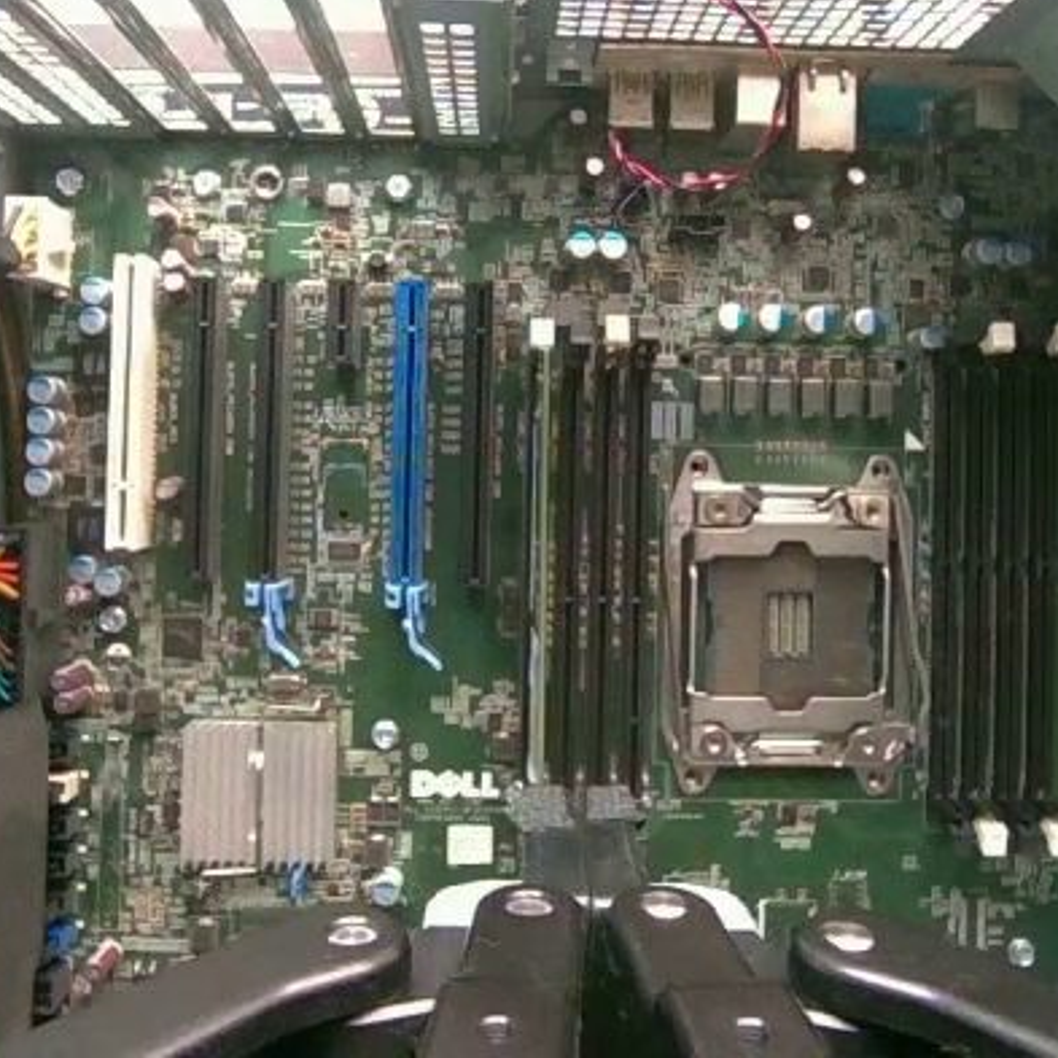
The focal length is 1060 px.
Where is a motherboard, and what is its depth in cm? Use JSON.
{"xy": [512, 491], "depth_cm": 32.1}
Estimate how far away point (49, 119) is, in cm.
30.5
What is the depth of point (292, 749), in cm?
31.1
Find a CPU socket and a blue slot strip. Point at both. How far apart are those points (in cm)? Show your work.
CPU socket: pixel (787, 652), depth ≈ 32.0 cm
Blue slot strip: pixel (405, 566), depth ≈ 31.4 cm
Difference across the image ≈ 11.8 cm
Depth difference = 32.0 − 31.4 = 0.6 cm
Straight-line distance = √(difference across the image² + depth difference²) = √(11.8² + 0.6²) = 11.8 cm
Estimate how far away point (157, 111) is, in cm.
30.0
